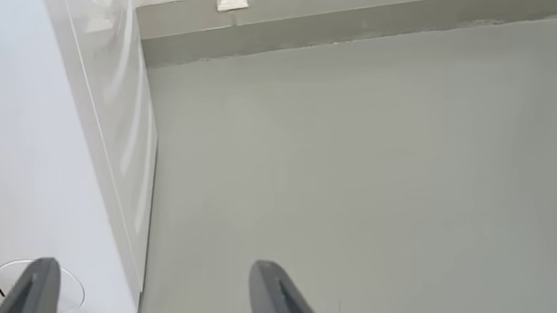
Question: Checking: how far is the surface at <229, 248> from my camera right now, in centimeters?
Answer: 61.6 cm

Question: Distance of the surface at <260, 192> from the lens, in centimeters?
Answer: 71.0 cm

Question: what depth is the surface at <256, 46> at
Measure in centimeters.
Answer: 106.8 cm

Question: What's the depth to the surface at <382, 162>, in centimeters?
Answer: 76.1 cm

